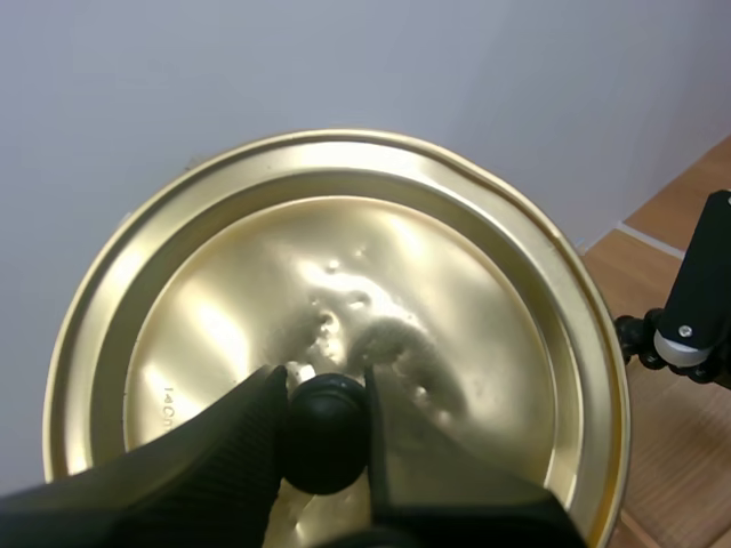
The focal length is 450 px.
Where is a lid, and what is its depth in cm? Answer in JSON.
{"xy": [334, 250], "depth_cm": 14.4}
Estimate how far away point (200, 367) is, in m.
0.142
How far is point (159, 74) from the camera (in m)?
0.265
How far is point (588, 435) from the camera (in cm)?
12.8
